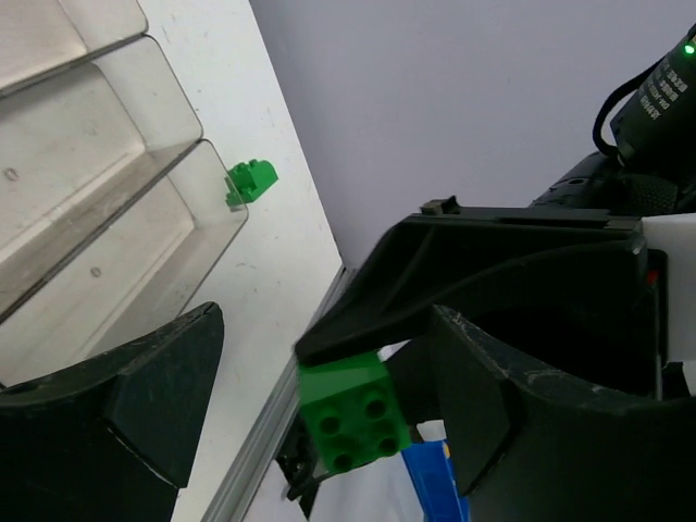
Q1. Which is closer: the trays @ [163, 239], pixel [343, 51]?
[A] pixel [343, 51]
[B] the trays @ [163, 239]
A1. B

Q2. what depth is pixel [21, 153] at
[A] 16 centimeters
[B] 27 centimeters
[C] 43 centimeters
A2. B

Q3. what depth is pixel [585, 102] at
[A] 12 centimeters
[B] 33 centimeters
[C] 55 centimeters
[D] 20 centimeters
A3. C

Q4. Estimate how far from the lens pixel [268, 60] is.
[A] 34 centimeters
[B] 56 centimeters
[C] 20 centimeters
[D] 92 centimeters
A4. B

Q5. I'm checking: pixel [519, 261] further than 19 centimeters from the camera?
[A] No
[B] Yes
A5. A

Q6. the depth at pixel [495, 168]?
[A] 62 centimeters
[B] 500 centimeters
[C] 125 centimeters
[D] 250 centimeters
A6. A

